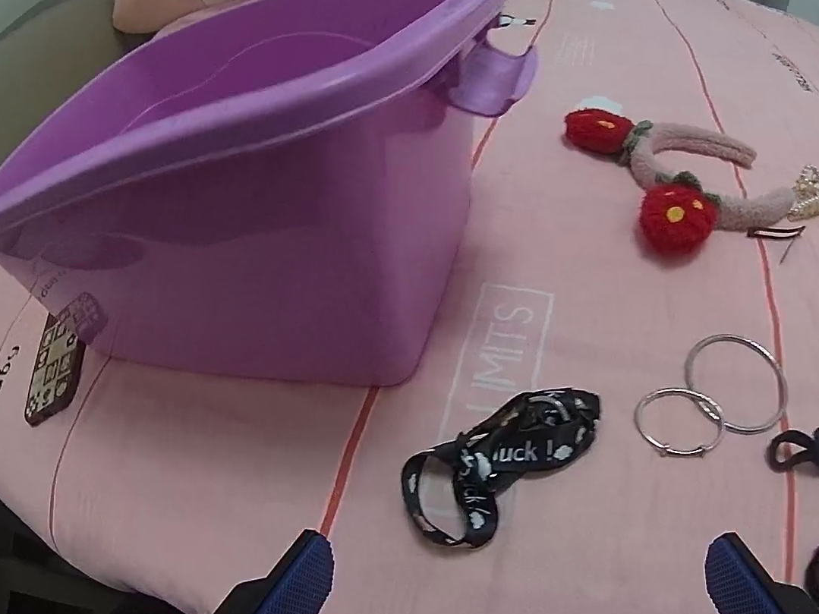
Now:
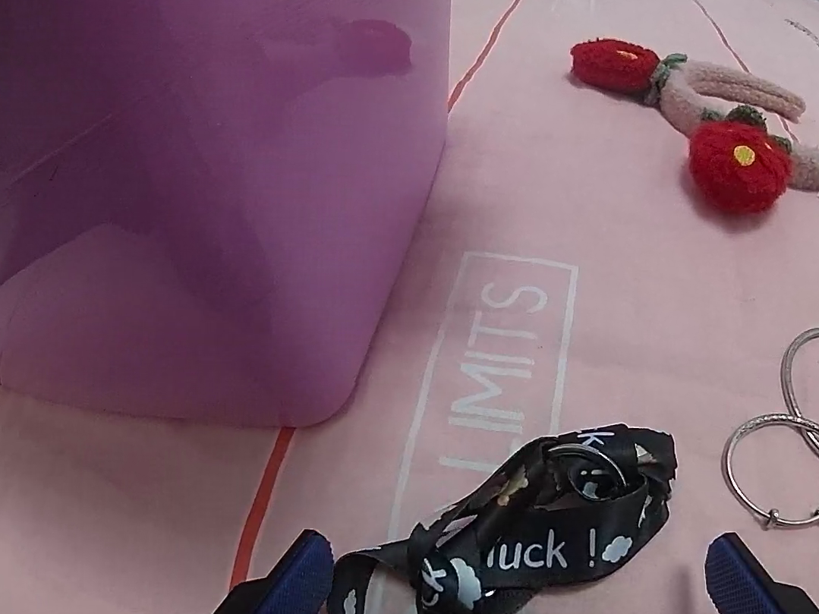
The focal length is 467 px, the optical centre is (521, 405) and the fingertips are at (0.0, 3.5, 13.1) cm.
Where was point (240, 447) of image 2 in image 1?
[342, 397]
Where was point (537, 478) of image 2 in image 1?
[522, 413]
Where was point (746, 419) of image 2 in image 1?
[654, 390]
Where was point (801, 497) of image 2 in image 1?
[688, 439]
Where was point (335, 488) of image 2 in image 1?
[404, 422]
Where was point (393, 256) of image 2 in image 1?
[439, 286]
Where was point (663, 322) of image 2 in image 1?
[606, 330]
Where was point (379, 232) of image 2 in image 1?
[434, 273]
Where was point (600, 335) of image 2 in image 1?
[566, 337]
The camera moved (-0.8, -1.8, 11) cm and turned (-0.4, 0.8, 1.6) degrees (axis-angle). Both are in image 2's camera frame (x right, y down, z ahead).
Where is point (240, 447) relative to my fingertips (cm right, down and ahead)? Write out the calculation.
Same point in image 1: (342, 397)
Lens distortion: too large to triangulate
Depth by eye ~ 14.0 cm
Right of the camera ~ -9.7 cm
Down from the camera ~ 1.5 cm
Offset = (right, down, depth) - fingertips = (-9.7, 1.5, 14.0) - (0.0, 3.5, 13.1) = (-9.7, -2.0, 0.9) cm
Would the fingertips close on that exact spot? no
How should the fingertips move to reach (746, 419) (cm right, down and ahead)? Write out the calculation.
Same point in image 1: (654, 390)
Lens distortion: too large to triangulate
Depth by eye ~ 15.5 cm
Right of the camera ~ 8.2 cm
Down from the camera ~ 0.5 cm
Offset = (right, down, depth) - fingertips = (8.2, 0.5, 15.5) - (0.0, 3.5, 13.1) = (8.2, -3.0, 2.4) cm
Would the fingertips close on that exact spot? no
